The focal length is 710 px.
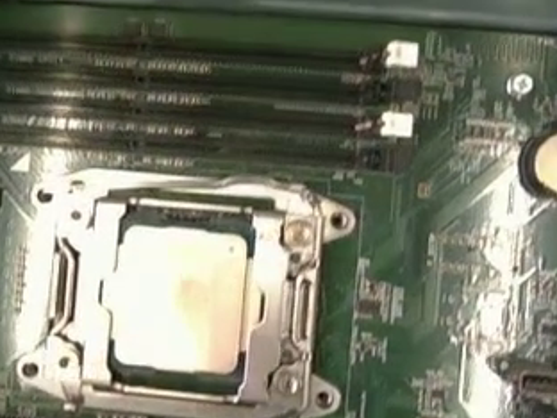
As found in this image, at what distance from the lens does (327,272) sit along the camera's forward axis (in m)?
0.228

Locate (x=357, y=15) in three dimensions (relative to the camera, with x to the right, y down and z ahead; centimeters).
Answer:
(2.4, -6.1, 22.5)

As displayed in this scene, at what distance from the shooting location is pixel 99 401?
22.3 centimetres

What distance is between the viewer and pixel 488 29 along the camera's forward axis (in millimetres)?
230

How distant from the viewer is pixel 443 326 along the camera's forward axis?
0.755ft

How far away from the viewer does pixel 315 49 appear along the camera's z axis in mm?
225

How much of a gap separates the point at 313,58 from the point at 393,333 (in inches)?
3.55

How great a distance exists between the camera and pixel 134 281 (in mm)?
218

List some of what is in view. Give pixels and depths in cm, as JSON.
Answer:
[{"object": "cpu", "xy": [182, 297], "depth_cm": 21.8}]

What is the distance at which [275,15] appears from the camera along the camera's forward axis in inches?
8.90

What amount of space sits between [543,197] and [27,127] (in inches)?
6.51

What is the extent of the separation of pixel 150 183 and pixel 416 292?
9.1 cm

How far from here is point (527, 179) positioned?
0.230m

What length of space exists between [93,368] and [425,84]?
0.138m

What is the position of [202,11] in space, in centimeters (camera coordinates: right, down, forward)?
(-2.5, -6.4, 22.6)
